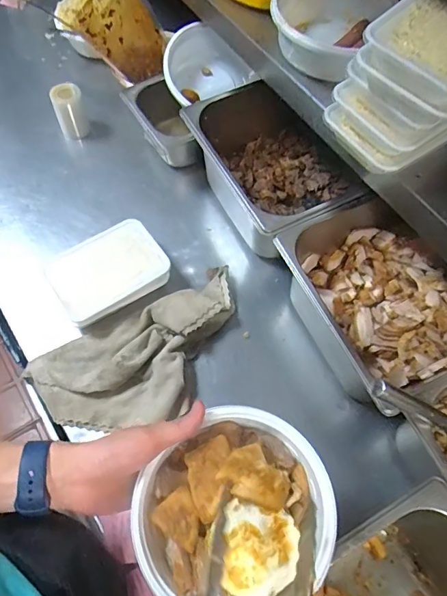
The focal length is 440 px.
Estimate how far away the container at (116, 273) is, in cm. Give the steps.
Edges: (57, 297), (159, 245)
Physical size ≈ 17.4 cm
Size in pixels = √((159 − 57)² + (297 − 245)²) = 114 px
Distance = focal length × physical size ÷ size in pixels = 440 × 17.4 ÷ 114 = 67.2 cm
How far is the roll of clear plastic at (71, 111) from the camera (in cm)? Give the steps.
Edges: (61, 83), (80, 140)
Physical size ≈ 10.9 cm
Size in pixels = √((80 − 61)² + (140 − 83)²) = 60 px
Distance = focal length × physical size ÷ size in pixels = 440 × 10.9 ÷ 60 = 79.9 cm
